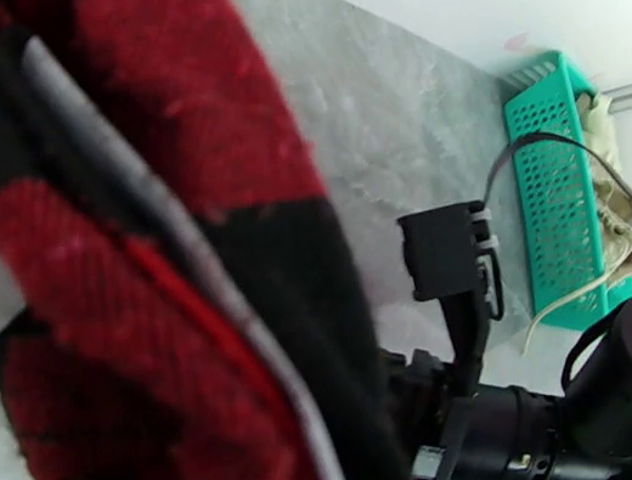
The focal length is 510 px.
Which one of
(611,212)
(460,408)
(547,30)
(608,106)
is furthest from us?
(608,106)

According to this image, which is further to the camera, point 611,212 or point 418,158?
point 611,212

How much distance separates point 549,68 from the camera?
0.593 meters

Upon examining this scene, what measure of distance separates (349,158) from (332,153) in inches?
0.72

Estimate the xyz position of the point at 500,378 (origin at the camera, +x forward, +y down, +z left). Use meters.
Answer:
(0.500, 0.146, -0.194)

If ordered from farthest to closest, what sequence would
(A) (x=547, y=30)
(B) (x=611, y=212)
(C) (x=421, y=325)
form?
1. (B) (x=611, y=212)
2. (A) (x=547, y=30)
3. (C) (x=421, y=325)

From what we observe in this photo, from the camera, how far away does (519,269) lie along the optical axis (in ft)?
1.866

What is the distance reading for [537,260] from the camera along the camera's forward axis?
0.577m

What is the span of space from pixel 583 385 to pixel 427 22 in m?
0.371

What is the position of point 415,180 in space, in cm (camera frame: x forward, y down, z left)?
(42.3, -4.9, -8.3)

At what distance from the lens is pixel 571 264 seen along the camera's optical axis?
532 mm

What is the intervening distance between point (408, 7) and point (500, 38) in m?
0.140

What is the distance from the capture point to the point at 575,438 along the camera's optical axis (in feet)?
0.660

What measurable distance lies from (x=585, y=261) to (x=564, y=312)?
2.79 inches

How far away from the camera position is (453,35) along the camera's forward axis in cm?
48.1

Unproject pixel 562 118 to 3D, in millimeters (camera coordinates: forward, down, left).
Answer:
(530, -138, -286)

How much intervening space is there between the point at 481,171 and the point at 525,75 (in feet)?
0.632

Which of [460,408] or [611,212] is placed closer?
[460,408]

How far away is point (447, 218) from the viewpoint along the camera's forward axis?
226 millimetres

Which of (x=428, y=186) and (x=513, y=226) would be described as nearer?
(x=428, y=186)

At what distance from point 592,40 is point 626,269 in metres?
0.270

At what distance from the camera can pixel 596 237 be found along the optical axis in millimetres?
497

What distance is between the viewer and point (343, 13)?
0.387 m
